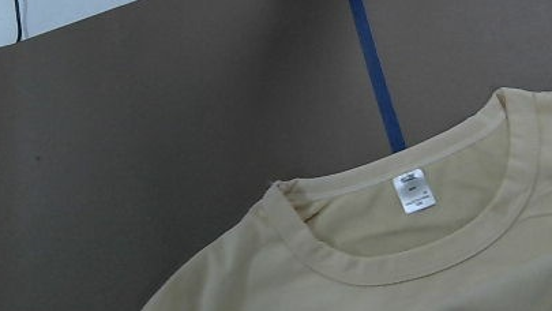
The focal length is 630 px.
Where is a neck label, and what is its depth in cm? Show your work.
Pixel: (417, 193)
Edges: (406, 172), (421, 210)
Span in the image = √((421 - 406)² + (210 - 172)²) = 41 px
Physical span ≈ 2.6 cm
Distance from the camera = focal length · physical span / span in the image = 630 · 2.6 / 41 = 40.0 cm
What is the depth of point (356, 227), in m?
0.41
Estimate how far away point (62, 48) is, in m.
0.54
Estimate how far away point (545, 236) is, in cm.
38.3
